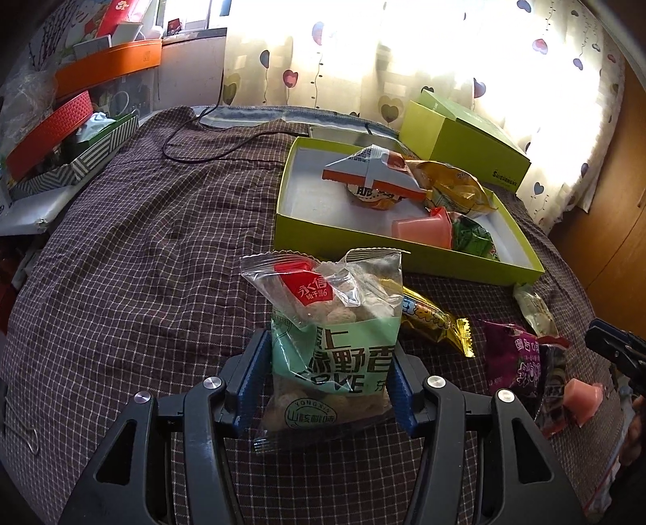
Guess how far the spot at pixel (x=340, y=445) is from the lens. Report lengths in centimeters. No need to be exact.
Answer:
Roughly 10 centimeters from the viewpoint.
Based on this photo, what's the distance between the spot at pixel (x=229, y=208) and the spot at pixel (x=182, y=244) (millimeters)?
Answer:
Just about 54 millimeters.
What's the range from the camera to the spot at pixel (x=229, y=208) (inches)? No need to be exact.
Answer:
It's about 8 inches away.
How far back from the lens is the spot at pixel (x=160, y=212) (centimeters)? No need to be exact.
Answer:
It's about 18 centimeters away.
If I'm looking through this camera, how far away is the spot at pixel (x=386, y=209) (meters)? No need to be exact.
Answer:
I'd estimate 0.23 meters.
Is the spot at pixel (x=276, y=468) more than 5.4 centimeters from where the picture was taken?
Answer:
Yes.
